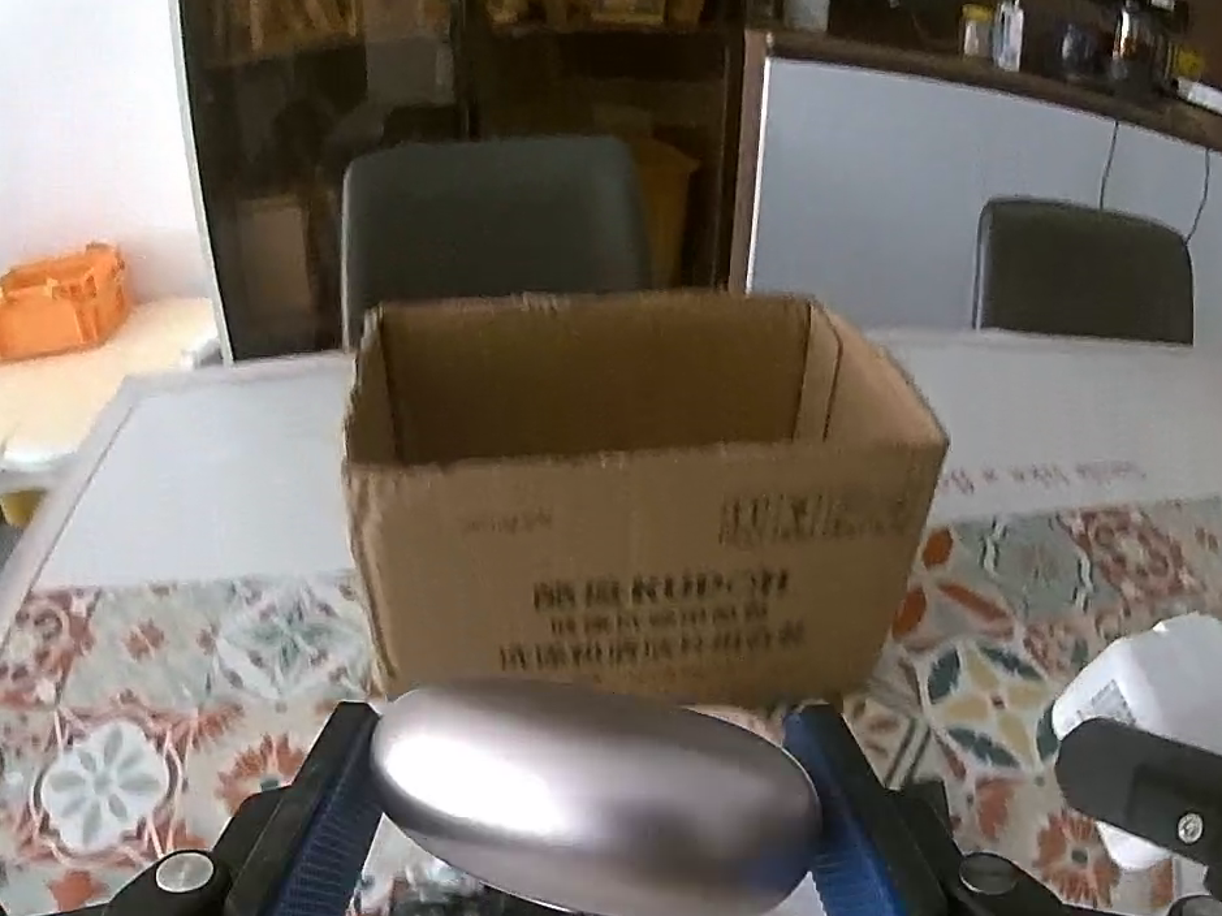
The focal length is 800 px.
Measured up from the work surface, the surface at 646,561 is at 108 mm.
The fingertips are 200 mm off the work surface.
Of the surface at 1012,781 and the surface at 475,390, the surface at 1012,781 is lower.
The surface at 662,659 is 51 mm above the work surface.
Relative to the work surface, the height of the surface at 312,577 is 0 mm.
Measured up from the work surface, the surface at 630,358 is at 126 mm.
